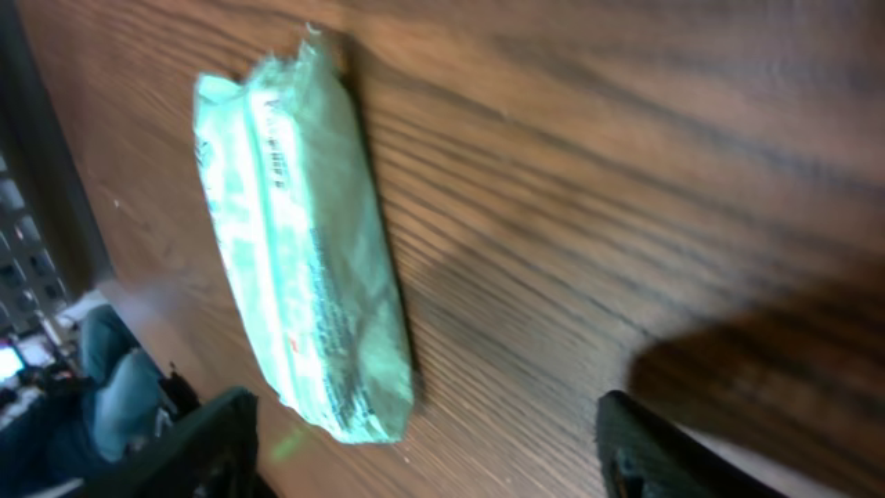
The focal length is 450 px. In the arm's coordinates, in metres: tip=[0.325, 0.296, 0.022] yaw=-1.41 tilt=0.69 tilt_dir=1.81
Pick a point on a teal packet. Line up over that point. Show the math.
Teal packet: at (281, 154)
Where the gripper would land: (515, 340)
Offset right in the picture ≈ -0.058 m
Offset up in the picture ≈ 0.043 m
Picture right, in the arm's axes = (cos(yaw), sin(yaw)) = (cos(-1.41), sin(-1.41)) = (0.160, -0.987)
Picture up, in the arm's axes = (-sin(yaw), cos(yaw)) = (0.987, 0.160)
Move = offset right × picture right + offset up × picture up = -0.058 × (0.160, -0.987) + 0.043 × (0.987, 0.160) = (0.033, 0.064) m
Goal = tip + move = (0.325, 0.296) + (0.033, 0.064) = (0.358, 0.360) m
Length of the move = √(0.033² + 0.064²) = 0.072 m
Lined up before the move (within 0.02 m)? 0.072 ≥ 0.02, so no
